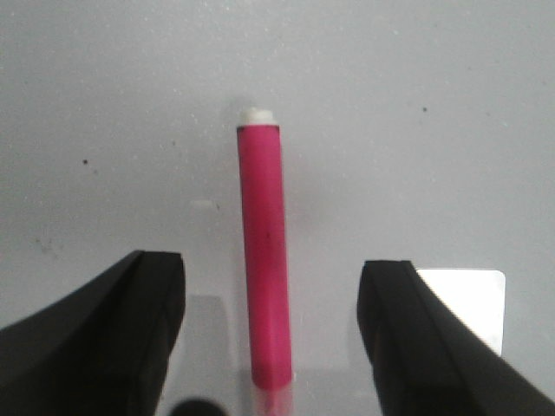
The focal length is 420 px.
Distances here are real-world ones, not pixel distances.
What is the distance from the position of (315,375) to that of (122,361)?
11.7 cm

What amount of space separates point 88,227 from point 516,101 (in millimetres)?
175

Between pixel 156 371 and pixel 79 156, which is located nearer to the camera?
pixel 156 371

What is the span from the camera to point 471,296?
0.558 feet

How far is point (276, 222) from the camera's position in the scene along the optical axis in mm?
156

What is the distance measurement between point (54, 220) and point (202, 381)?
0.287 ft

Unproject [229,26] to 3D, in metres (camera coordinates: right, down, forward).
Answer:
(-0.019, -0.063, 0.166)

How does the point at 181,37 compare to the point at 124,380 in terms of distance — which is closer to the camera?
the point at 124,380

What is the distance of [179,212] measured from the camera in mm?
169

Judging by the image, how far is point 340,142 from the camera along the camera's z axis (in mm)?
168

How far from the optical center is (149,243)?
0.557 feet

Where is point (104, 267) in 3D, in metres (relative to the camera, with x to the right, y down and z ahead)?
(-0.069, 0.031, 0.170)

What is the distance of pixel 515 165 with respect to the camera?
16.8cm

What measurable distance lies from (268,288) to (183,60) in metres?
0.09

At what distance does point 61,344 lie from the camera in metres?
0.07

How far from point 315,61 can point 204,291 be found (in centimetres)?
10.1

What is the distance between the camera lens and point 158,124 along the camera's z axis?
168mm

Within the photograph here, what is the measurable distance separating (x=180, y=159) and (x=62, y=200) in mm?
49

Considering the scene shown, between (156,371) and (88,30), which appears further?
(88,30)

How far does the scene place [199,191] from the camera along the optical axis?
0.17 metres

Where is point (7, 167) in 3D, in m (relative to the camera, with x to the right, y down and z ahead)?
(-0.107, -0.008, 0.169)
